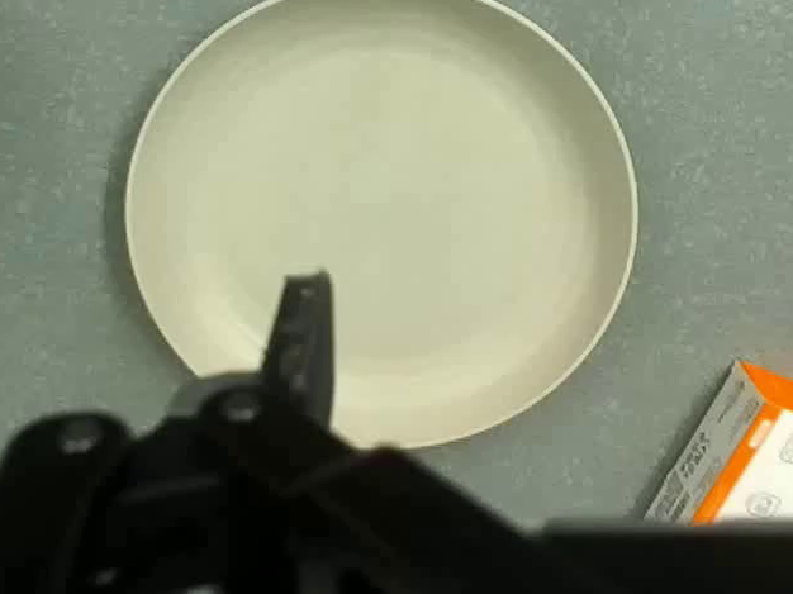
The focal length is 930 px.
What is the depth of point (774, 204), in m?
0.49
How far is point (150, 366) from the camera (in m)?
0.53
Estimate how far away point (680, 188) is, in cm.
48.5
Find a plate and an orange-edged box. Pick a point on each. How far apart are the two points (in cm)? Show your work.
Plate: at (390, 181), depth ≈ 48.1 cm
Orange-edged box: at (783, 485), depth ≈ 49.6 cm
Gap across the image ≈ 26.5 cm
Depth gap = 49.6 − 48.1 = 1.5 cm
Straight-line distance = √(gap across the image² + depth gap²) = √(26.5² + 1.5²) = 26.5 cm
